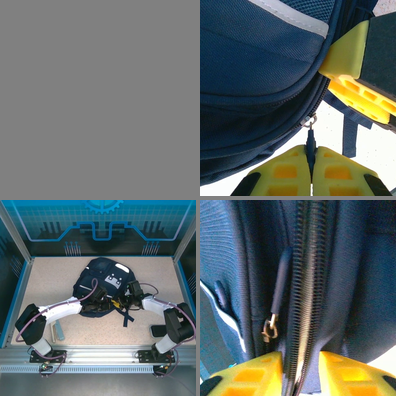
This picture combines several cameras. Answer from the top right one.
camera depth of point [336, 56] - 94 millimeters
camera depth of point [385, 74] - 72 millimeters
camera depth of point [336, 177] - 65 millimeters
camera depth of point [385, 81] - 72 millimeters
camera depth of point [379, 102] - 88 millimeters
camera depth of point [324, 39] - 94 millimeters
